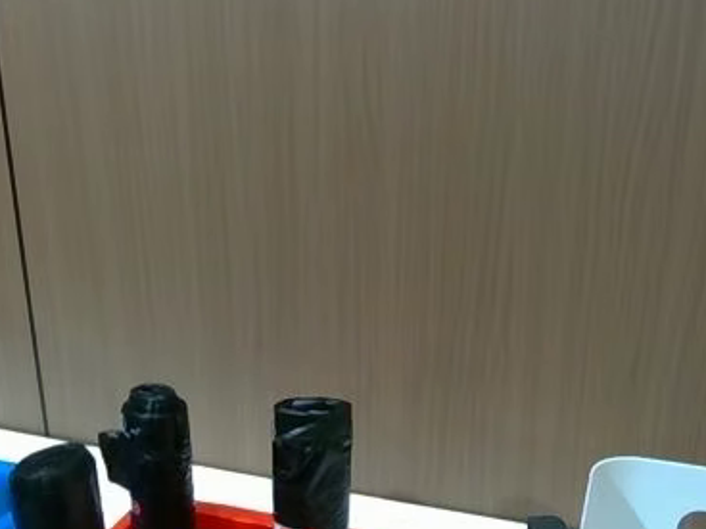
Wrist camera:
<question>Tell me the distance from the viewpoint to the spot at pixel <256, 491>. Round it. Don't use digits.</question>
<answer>sixty-five centimetres</answer>
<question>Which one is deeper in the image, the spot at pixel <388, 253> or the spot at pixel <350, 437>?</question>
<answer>the spot at pixel <388, 253></answer>
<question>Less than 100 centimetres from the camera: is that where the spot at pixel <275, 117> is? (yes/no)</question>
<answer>yes</answer>
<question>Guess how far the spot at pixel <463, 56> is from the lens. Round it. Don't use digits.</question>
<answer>fifty-four centimetres</answer>
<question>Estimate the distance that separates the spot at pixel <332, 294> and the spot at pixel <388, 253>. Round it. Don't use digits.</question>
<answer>six centimetres</answer>
